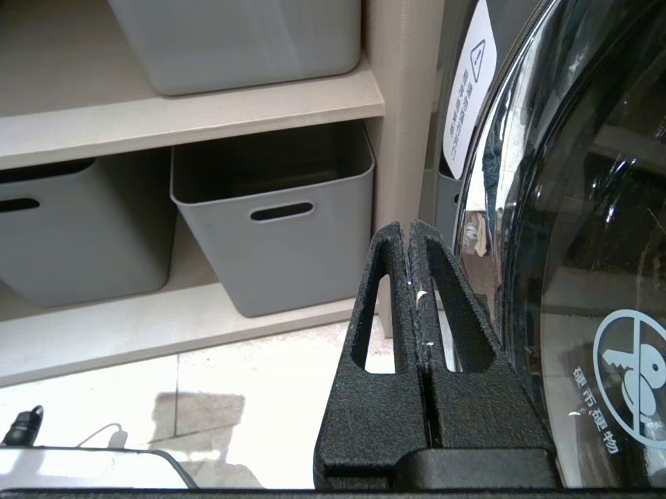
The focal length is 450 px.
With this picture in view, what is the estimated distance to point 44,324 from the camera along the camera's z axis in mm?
801

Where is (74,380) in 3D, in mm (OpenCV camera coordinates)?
(-428, 219, 778)

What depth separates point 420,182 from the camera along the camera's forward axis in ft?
1.667

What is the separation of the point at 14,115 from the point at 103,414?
473mm

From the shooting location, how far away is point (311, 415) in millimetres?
720

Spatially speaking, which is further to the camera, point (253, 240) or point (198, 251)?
point (198, 251)

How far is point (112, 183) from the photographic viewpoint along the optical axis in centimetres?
64.7

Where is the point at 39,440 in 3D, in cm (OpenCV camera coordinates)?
(-44.9, 29.5, 72.2)

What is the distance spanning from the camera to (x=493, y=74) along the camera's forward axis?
0.726 ft

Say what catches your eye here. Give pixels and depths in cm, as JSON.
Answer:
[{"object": "washing machine door", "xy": [651, 242], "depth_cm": 15.9}]

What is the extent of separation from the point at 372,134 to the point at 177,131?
0.236 meters

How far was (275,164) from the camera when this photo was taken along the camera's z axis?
85.5cm

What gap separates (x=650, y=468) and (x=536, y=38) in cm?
18.4

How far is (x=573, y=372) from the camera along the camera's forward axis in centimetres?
20.8

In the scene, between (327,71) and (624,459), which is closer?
(624,459)

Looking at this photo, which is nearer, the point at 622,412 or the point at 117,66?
the point at 622,412

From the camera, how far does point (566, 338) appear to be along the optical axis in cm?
20.9

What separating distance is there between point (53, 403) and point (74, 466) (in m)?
0.381
